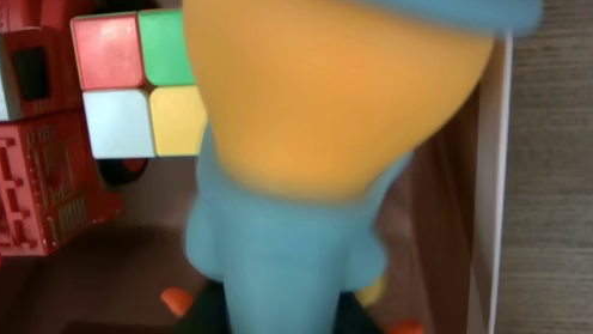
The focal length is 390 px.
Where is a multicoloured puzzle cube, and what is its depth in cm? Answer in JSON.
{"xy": [142, 104], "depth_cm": 13.2}
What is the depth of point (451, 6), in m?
0.053
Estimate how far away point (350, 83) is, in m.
0.054
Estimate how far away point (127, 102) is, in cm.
13.3
